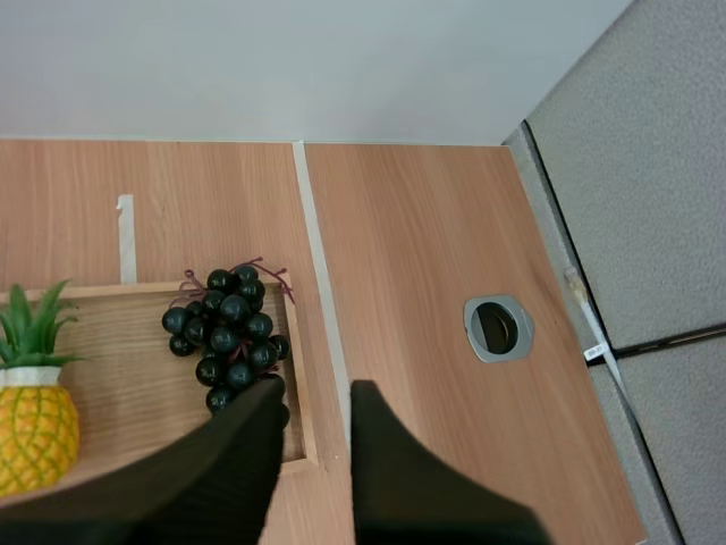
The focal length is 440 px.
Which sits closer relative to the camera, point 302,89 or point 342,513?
point 342,513

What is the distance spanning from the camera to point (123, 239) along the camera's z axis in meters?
0.376

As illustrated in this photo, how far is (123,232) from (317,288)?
175 mm

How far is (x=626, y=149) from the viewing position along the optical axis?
0.406m

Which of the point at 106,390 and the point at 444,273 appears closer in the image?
the point at 106,390

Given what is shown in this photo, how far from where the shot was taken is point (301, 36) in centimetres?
34.1

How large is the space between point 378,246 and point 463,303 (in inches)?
4.15

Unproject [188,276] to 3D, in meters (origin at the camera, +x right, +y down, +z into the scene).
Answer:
(-0.143, 0.000, 0.355)

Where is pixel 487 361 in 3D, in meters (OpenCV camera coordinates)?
(0.121, 0.084, 0.438)

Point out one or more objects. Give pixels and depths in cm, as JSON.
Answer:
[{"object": "grapes", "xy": [227, 335], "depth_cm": 31.7}, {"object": "tray", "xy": [124, 365], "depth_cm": 33.4}]

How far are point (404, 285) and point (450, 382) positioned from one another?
10.3 cm

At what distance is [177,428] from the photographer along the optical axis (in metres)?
0.331

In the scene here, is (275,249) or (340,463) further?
(275,249)

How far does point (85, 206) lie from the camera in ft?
1.235

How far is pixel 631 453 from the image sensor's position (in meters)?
0.435

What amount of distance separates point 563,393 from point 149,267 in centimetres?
41.7

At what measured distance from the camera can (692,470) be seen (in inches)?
15.17

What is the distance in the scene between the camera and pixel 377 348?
1.342 feet
